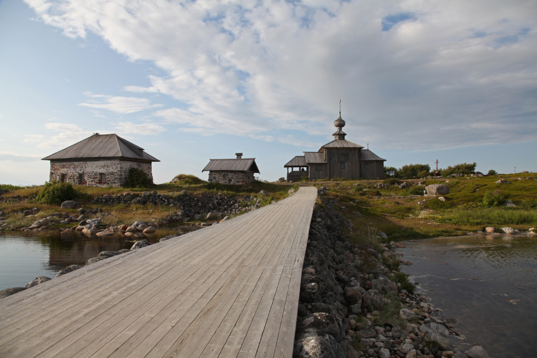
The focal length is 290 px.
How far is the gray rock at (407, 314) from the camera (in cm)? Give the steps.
Opposite edges: (399, 314), (415, 314)
True size: about 34.9 cm
Size in the image = 415 - 399 = 16 px
Depth = focal length * true size / size in the image = 290 * 34.9 / 16 = 632.6 cm
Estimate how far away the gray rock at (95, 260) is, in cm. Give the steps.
Opposite edges: (85, 263), (105, 256)
True size: about 41.9 cm
Size in the image = sqrt((105 - 85)^2 + (263 - 256)^2) = 21 px
Depth = focal length * true size / size in the image = 290 * 41.9 / 21 = 578.6 cm
